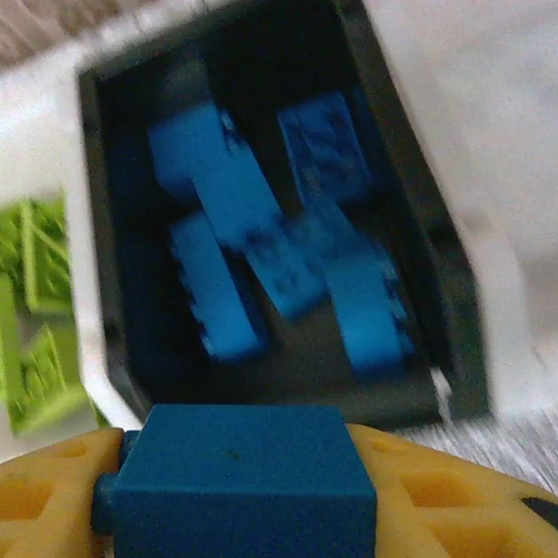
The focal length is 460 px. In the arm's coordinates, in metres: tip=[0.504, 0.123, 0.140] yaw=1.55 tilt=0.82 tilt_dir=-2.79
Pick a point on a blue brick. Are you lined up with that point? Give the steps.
Blue brick: at (241, 465)
Spot straight below the gripper: (228, 451)
Gap right in the image: about 0.011 m
Gap up in the image: about -0.001 m
Image right, in the arm's axes = (cos(yaw), sin(yaw)) = (cos(1.55), sin(1.55)) = (0.021, 1.000)
Image up, in the arm's axes = (-sin(yaw), cos(yaw)) = (-1.000, 0.021)
Move = gap right * image right + gap up * image up = 0.011 * (0.021, 1.000) + (-0.001) * (-1.000, 0.021) = (0.001, 0.011) m
Target = tip + move = (0.504, 0.123) + (0.001, 0.011) = (0.505, 0.134) m
Length of the move = sqrt(0.001^2 + 0.011^2) = 0.011 m
Lined up (within 0.02 m)? 0.011 < 0.02, so yes
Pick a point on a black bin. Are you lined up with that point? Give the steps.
Black bin: at (99, 233)
Spot straight below the gripper: (228, 451)
Gap right in the image: about -0.068 m
Gap up in the image: about 0.077 m
Image right, in the arm's axes = (cos(yaw), sin(yaw)) = (cos(1.55), sin(1.55)) = (0.021, 1.000)
Image up, in the arm's axes = (-sin(yaw), cos(yaw)) = (-1.000, 0.021)
Move = gap right * image right + gap up * image up = -0.068 * (0.021, 1.000) + 0.077 * (-1.000, 0.021) = (-0.078, -0.066) m
Target = tip + move = (0.504, 0.123) + (-0.078, -0.066) = (0.426, 0.057) m
Length of the move = sqrt((-0.078)^2 + (-0.066)^2) = 0.102 m
Lined up (within 0.02 m)? 0.102 >= 0.02, so no
